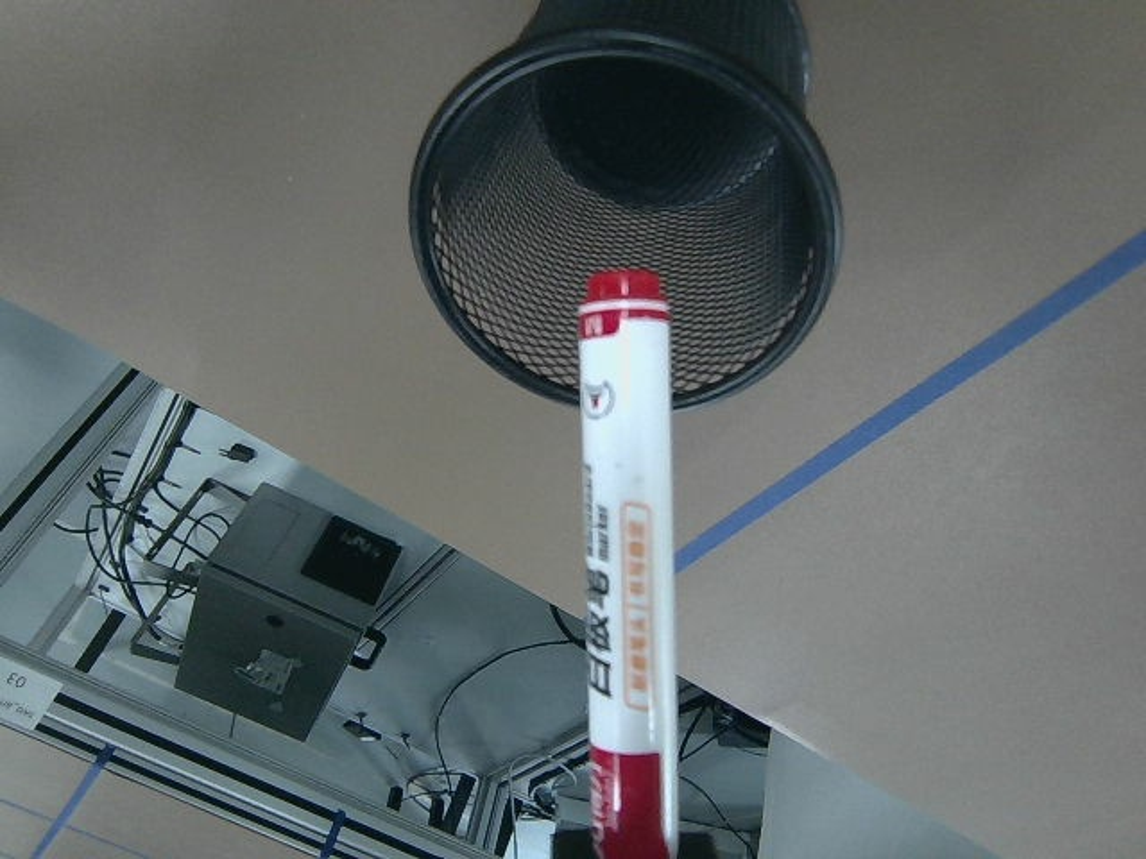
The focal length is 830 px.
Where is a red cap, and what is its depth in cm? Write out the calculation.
Pixel: (627, 281)
Opposite edges: (587, 286), (659, 284)
Size in the image = sqrt((659 - 587)^2 + (286 - 284)^2) = 72 px
Actual size ≈ 1.0 cm
Depth = focal length * actual size / size in the image = 830 * 1.0 / 72 = 11.5 cm
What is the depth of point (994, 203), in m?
0.255
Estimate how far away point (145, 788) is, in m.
0.842
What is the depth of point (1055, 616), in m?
0.375
